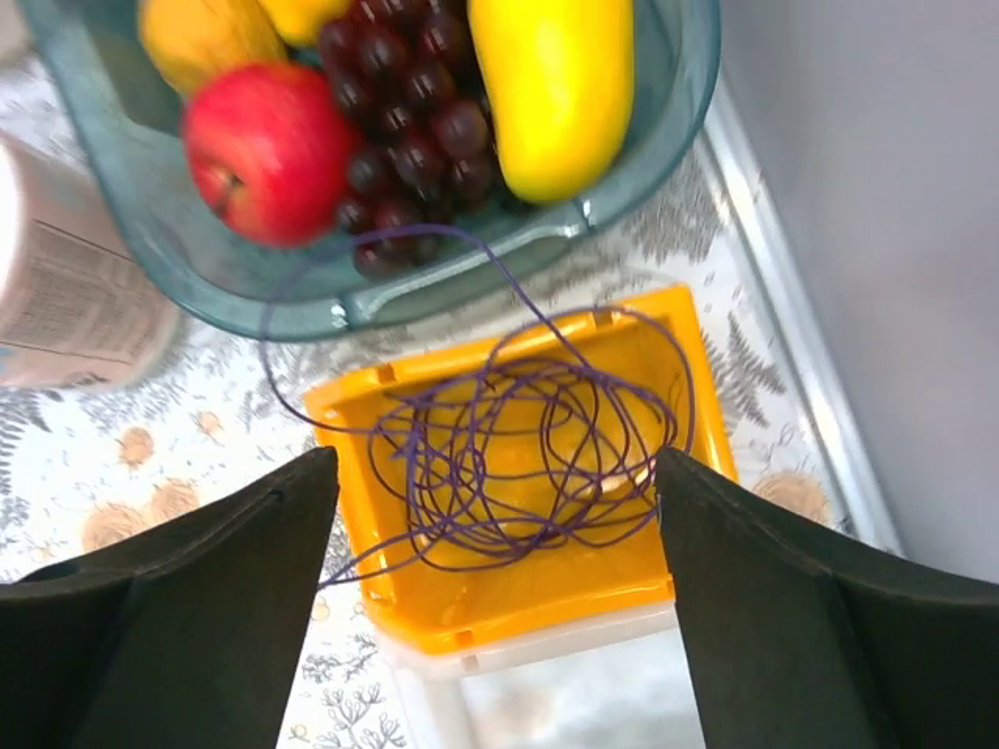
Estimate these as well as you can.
If this photo were printed mirror-reversed across a two-page spread, which page would the teal fruit basket located at (99, 38) be on, right or left?
=> right
Suppose you stand behind the camera facing the same way. Which shoulder, left or right, is the teal fruit basket located at (99, 38) farther from?
=> right
